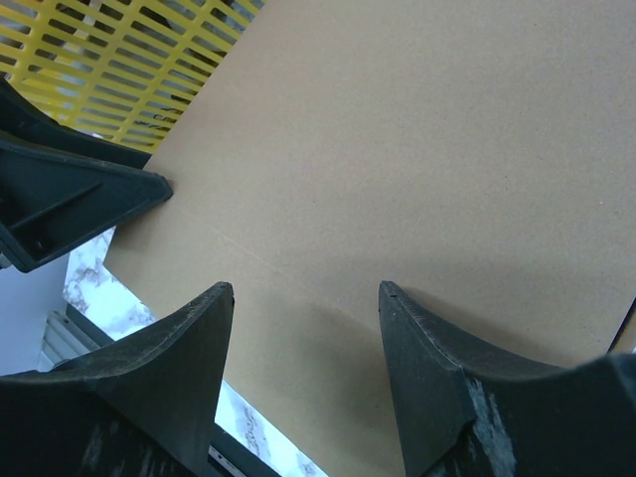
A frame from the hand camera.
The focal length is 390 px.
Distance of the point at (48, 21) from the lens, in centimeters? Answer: 29
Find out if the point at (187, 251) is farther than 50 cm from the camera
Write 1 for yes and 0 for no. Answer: 0
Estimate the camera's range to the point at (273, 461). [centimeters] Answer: 31
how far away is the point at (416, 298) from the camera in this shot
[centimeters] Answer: 15
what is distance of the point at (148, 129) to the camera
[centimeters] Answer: 42
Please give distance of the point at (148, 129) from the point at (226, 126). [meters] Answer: 0.24
